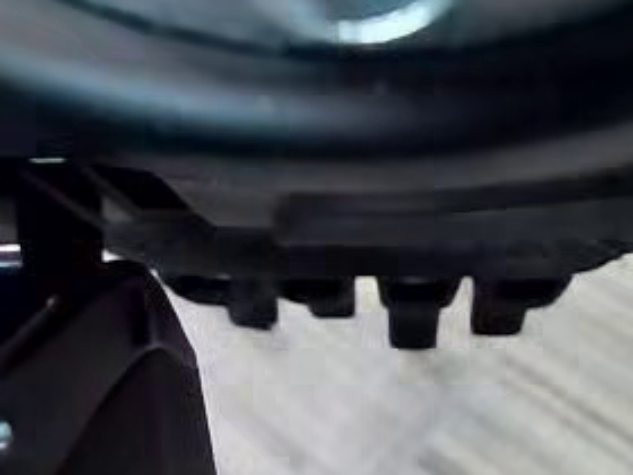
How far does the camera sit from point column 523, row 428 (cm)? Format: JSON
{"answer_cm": 52.3}
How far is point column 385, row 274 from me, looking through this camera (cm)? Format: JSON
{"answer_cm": 8.1}
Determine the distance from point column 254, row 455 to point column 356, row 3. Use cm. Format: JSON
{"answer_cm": 53.8}
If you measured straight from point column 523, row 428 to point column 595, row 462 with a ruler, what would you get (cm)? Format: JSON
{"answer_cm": 5.8}
